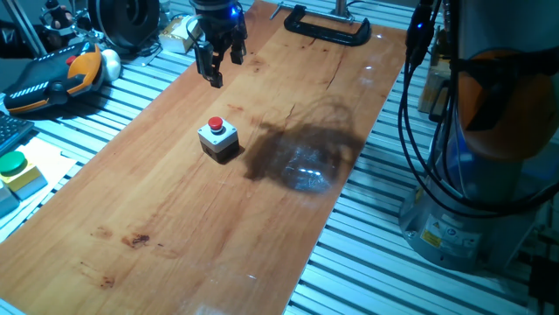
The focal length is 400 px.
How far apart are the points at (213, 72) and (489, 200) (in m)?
0.539
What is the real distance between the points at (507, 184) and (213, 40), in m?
0.563
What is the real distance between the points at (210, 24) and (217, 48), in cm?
5.1
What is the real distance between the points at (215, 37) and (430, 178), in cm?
46.6
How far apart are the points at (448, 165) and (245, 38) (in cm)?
47.2
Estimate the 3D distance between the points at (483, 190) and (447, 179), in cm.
5.6
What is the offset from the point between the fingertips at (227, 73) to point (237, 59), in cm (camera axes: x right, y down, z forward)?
1.8, -3.6, 1.8
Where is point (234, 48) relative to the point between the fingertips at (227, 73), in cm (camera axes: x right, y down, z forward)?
1.5, -5.3, 0.0
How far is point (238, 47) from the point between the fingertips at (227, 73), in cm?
5.9
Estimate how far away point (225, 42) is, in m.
0.765
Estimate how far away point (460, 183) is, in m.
0.664
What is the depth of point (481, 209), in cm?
65.6
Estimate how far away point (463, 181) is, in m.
0.663
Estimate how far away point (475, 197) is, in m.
0.653
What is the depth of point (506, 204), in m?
0.652
